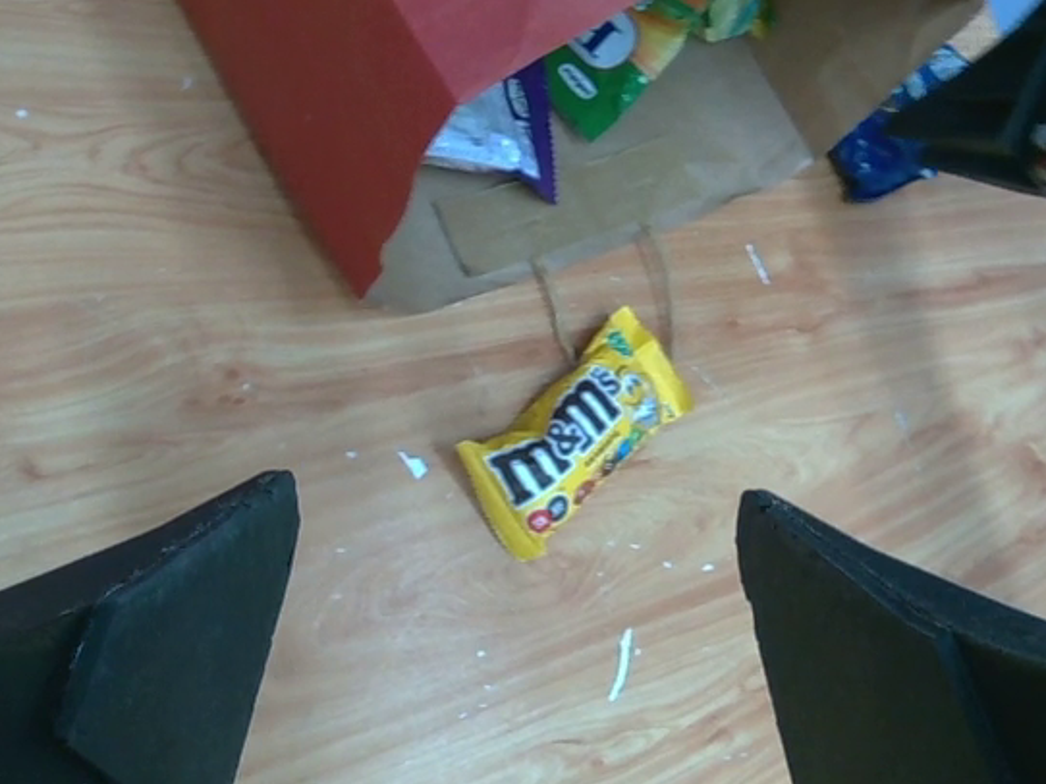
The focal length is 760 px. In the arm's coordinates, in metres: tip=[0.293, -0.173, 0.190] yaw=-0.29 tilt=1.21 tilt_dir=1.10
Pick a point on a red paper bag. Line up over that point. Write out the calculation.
Red paper bag: at (410, 51)
Spot straight below the gripper: (325, 564)
Gap right in the picture ≈ -0.021 m (measured parallel to the ground, though from here the point appears right of the landing spot)
Gap up in the picture ≈ 0.122 m
Picture right, in the arm's axes = (cos(yaw), sin(yaw)) = (cos(-0.29), sin(-0.29)) = (0.958, -0.286)
Picture up, in the arm's axes = (-sin(yaw), cos(yaw)) = (0.286, 0.958)
Move = gap right · picture right + gap up · picture up = -0.021 · (0.958, -0.286) + 0.122 · (0.286, 0.958) = (0.015, 0.123) m
Goal = tip + move = (0.293, -0.173) + (0.015, 0.123) = (0.308, -0.050) m
Length of the move = √(0.015² + 0.123²) = 0.124 m
Lined up before the move (within 0.02 m)? 0.124 ≥ 0.02, so no
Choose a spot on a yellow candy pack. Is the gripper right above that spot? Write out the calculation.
Yellow candy pack: at (576, 437)
Spot straight below the gripper: (325, 564)
Gap right in the picture ≈ 0.100 m
Gap up in the picture ≈ 0.059 m
Picture right, in the arm's axes = (cos(yaw), sin(yaw)) = (cos(-0.29), sin(-0.29)) = (0.958, -0.286)
Picture up, in the arm's axes = (-sin(yaw), cos(yaw)) = (0.286, 0.958)
Move = gap right · picture right + gap up · picture up = 0.100 · (0.958, -0.286) + 0.059 · (0.286, 0.958) = (0.113, 0.028) m
Goal = tip + move = (0.293, -0.173) + (0.113, 0.028) = (0.406, -0.145) m
Length of the move = √(0.113² + 0.028²) = 0.116 m
Lined up (within 0.02 m)? 0.116 ≥ 0.02, so no
